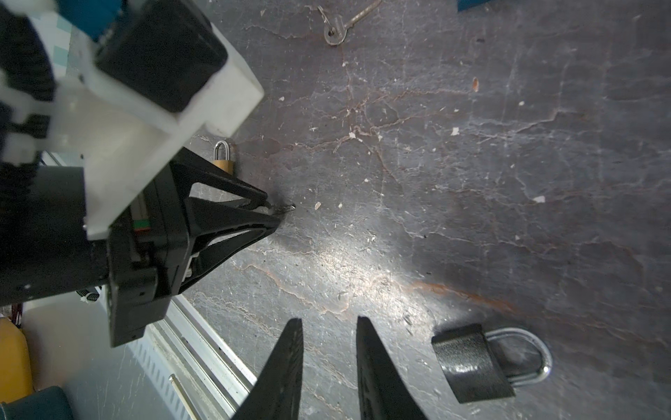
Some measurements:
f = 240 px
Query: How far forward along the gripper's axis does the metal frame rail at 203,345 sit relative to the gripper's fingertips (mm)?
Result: 97
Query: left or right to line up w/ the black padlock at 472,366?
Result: right
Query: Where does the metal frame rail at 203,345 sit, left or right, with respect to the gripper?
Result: left
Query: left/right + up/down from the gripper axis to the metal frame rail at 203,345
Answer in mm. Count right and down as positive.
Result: [-132, 151]
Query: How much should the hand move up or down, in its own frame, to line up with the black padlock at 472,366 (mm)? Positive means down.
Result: 43
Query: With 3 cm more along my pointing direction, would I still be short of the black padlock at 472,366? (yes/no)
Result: no
